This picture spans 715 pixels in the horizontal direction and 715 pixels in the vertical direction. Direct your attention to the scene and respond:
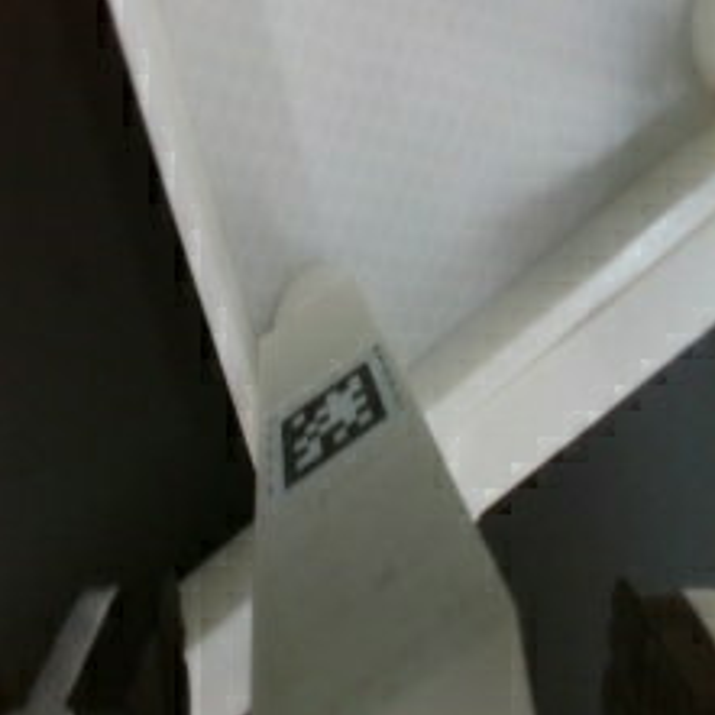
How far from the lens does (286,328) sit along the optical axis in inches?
6.20

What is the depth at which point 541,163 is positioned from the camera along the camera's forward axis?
0.591ft

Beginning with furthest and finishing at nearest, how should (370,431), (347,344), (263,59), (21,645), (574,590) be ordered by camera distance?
(574,590) > (21,645) > (263,59) > (347,344) > (370,431)

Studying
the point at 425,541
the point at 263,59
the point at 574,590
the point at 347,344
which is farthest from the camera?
the point at 574,590

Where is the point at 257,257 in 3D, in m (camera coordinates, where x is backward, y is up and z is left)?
(-0.170, 0.019, 0.033)

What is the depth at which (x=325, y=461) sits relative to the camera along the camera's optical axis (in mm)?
98

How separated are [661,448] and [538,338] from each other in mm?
87

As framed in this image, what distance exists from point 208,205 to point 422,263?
73mm

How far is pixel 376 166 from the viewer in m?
0.172

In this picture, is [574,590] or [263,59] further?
[574,590]

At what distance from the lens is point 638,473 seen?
212mm

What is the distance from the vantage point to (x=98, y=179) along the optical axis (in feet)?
0.528

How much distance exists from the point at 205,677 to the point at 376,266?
94mm

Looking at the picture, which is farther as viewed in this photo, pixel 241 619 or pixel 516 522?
pixel 516 522

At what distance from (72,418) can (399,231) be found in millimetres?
115

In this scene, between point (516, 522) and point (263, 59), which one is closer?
point (263, 59)

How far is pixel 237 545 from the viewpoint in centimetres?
18.3

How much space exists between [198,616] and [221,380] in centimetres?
4.4

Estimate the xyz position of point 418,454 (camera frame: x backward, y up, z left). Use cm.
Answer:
(-8.6, -0.9, -1.0)

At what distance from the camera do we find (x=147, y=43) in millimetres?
132

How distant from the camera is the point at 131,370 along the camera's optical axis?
17.2 centimetres

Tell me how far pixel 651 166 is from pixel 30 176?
0.210 meters

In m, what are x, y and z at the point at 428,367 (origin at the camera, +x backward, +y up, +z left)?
(-0.179, -0.002, -0.025)
